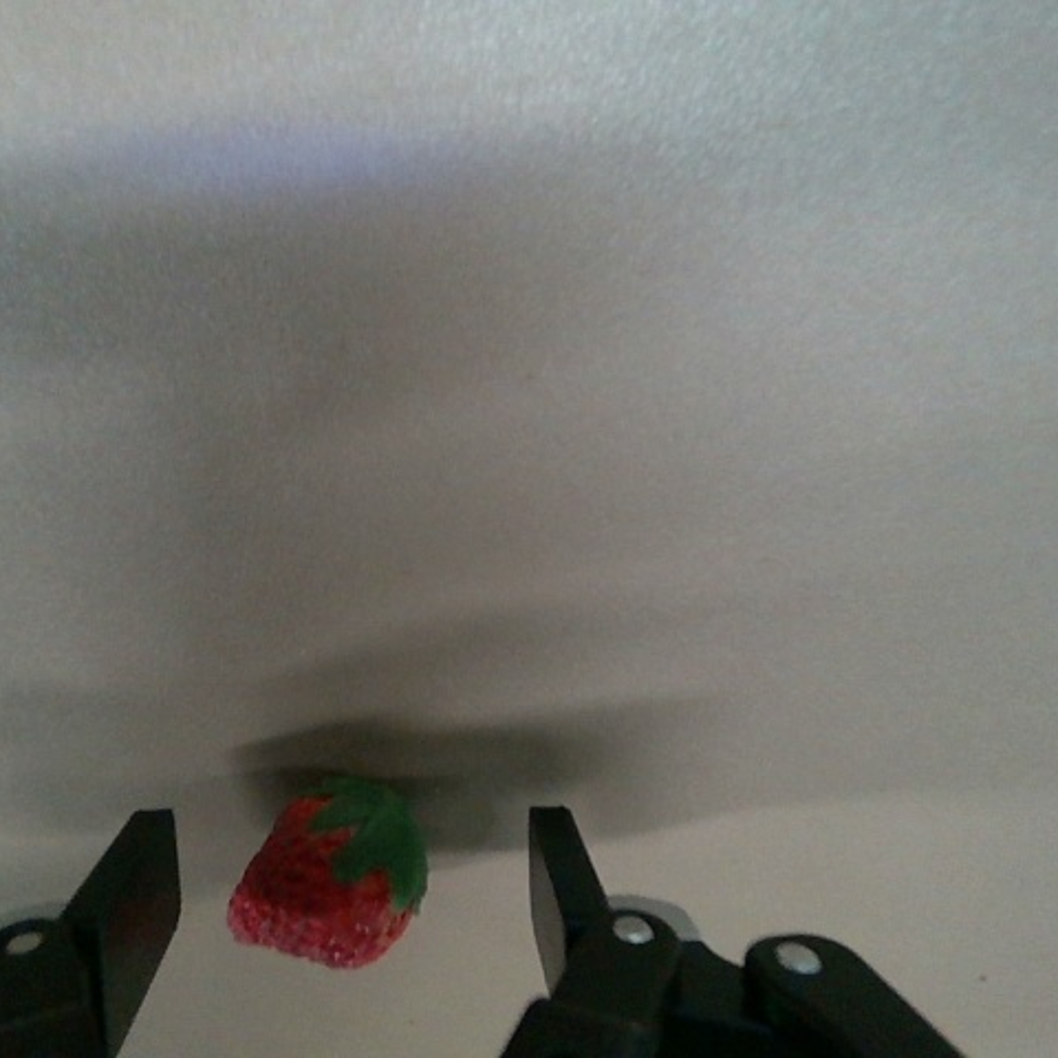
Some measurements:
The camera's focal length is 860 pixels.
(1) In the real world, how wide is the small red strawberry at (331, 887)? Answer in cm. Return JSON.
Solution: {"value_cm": 2.9}
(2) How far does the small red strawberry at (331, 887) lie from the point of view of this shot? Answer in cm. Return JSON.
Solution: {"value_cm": 14.5}
